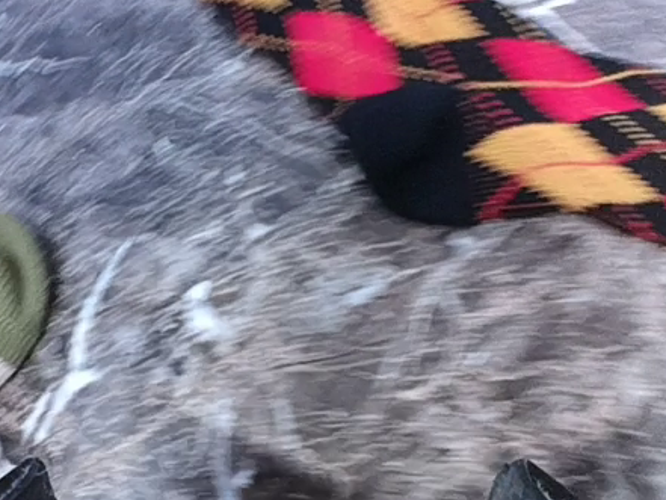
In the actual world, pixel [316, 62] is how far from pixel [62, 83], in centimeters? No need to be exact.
11
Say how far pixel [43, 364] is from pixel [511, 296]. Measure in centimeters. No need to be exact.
14
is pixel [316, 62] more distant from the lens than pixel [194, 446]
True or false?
true
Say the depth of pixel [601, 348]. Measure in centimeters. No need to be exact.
13
